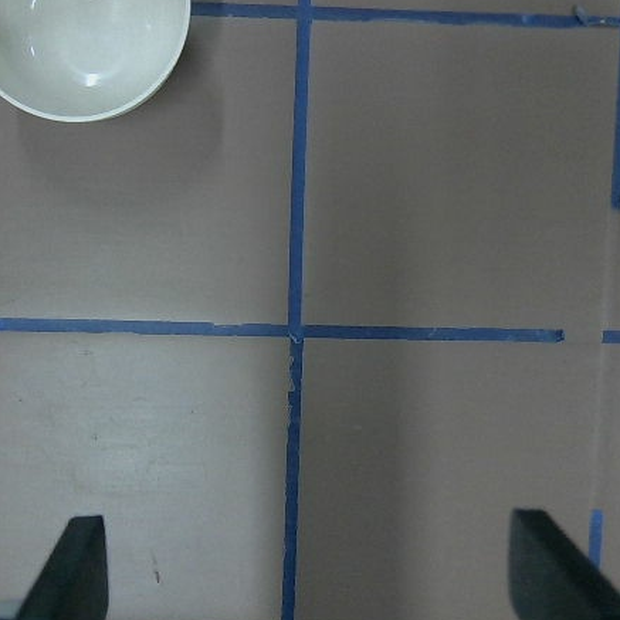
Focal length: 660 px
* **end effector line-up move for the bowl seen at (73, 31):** Left by 5.8 in, up by 8.3 in.
